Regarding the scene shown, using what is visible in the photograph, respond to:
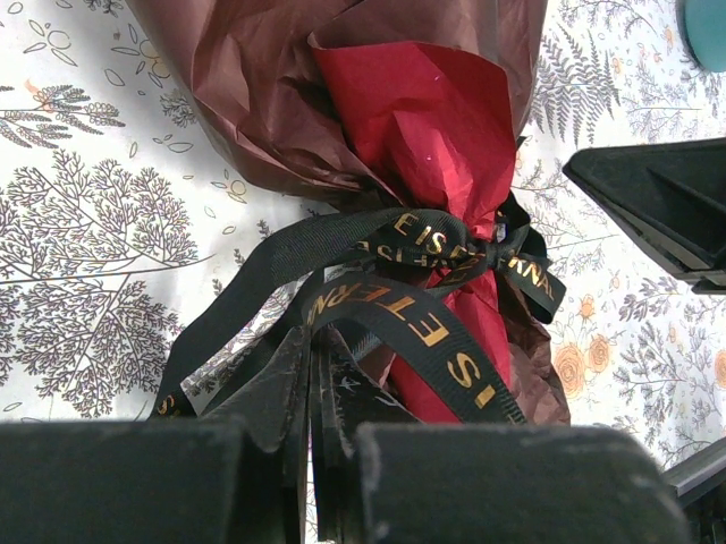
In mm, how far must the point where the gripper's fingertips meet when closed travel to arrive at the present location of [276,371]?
48

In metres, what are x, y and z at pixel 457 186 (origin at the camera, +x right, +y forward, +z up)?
(0.041, 0.216, 0.037)

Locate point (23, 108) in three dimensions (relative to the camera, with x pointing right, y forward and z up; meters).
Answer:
(-0.134, 0.181, 0.065)

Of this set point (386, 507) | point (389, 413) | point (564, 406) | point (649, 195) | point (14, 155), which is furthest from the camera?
point (564, 406)

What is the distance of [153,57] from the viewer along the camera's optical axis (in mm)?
213

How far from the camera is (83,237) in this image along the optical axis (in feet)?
0.623

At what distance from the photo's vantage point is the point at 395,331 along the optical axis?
130 mm

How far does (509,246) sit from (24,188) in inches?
8.27

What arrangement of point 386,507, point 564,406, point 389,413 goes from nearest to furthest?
point 386,507 → point 389,413 → point 564,406

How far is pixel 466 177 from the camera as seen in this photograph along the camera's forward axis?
21.8 centimetres

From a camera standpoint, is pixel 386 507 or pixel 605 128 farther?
pixel 605 128

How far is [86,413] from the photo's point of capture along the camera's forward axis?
18.5 centimetres

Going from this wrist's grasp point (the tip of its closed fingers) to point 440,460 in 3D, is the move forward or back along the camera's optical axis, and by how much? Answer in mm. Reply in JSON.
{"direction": "back", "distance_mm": 117}

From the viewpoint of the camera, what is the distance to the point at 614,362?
1.329 ft

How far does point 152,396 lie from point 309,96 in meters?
0.147

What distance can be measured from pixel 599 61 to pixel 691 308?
248 mm

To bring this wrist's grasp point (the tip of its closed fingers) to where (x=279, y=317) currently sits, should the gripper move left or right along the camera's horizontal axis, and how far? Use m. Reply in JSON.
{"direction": "left", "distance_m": 0.022}

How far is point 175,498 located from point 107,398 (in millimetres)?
190

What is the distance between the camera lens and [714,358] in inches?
20.01

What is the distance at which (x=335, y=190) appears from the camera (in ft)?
0.750

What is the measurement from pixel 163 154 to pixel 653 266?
426 mm

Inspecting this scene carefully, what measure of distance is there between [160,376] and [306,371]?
0.125 m

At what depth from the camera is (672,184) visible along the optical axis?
241mm

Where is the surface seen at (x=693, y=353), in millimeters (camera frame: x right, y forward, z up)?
(313, 484, -77)

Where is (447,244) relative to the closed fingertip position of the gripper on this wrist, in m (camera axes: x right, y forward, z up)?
(0.049, 0.058, 0.032)

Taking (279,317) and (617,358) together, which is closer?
(279,317)

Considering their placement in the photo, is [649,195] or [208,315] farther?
[649,195]
